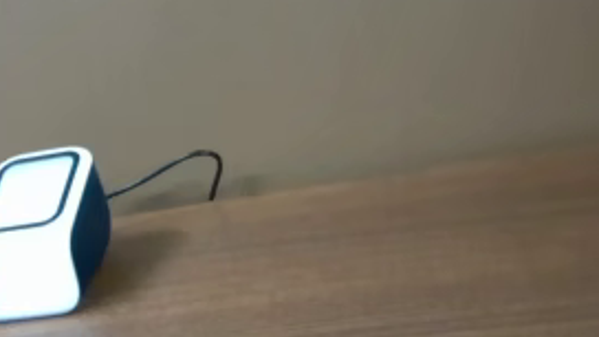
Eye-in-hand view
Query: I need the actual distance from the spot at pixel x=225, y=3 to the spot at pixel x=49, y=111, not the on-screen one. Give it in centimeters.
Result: roughly 18.6 cm
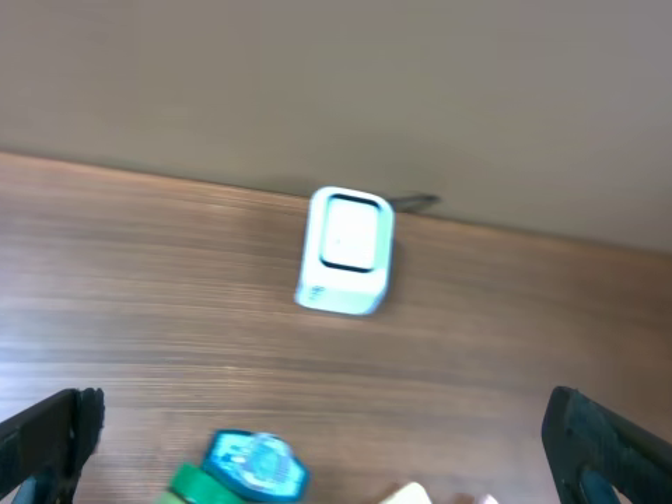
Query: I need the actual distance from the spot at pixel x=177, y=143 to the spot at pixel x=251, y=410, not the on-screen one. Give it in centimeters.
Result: roughly 31.5 cm
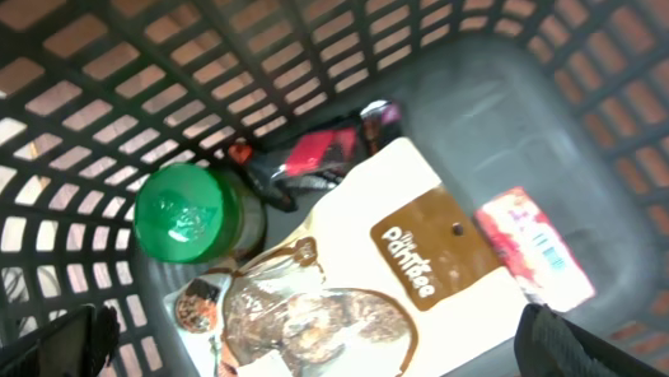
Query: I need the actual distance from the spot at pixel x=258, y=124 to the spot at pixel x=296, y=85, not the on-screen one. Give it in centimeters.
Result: roughly 4.4 cm
